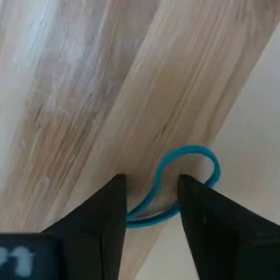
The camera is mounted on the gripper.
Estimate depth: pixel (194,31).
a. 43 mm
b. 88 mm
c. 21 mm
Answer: b.
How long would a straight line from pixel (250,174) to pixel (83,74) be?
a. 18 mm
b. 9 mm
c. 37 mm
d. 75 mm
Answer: d.
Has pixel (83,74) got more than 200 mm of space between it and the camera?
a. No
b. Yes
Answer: a.
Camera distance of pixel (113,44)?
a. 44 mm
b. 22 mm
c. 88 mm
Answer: c.
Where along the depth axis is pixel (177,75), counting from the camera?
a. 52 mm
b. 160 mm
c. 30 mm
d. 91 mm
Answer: d.
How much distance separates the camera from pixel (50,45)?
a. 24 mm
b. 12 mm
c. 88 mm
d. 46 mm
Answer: c.
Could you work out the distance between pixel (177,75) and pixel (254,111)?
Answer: 32 mm
